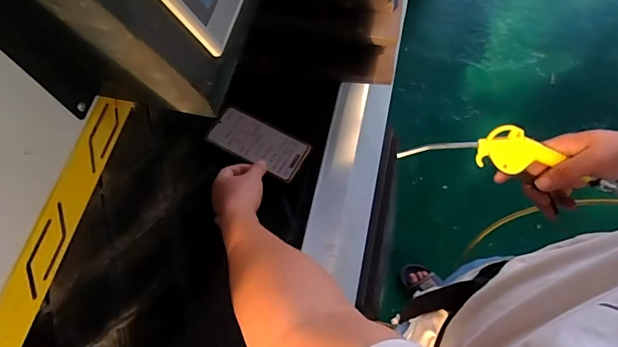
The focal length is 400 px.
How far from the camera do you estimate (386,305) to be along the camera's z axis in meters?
1.357

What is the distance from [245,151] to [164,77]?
34.3cm

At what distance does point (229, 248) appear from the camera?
426 millimetres

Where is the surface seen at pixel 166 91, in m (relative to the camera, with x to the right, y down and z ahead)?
(-0.120, -0.070, 0.346)

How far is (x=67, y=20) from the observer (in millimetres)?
285

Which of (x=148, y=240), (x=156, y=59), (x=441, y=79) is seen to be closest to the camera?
(x=156, y=59)

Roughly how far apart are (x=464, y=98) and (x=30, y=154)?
1635 millimetres

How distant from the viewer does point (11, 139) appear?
12.18 inches

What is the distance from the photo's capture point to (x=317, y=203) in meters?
0.673

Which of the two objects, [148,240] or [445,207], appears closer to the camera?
[148,240]

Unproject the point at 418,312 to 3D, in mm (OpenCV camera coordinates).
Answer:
(133, 168, 488)

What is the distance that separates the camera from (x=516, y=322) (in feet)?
0.998

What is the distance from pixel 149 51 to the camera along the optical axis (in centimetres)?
29.8

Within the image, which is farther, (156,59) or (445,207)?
(445,207)

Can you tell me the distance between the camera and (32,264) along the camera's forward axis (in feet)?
1.185

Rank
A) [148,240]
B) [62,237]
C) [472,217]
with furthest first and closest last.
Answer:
[472,217], [148,240], [62,237]

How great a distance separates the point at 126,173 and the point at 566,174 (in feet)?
2.086

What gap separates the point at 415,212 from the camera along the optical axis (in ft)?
4.905

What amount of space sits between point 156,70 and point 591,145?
0.457m

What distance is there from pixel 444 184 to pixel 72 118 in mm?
1355

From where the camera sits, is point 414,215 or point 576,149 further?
point 414,215

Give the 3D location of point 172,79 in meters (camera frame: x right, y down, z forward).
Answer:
(-0.109, -0.075, 0.328)

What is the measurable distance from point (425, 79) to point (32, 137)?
61.41 inches
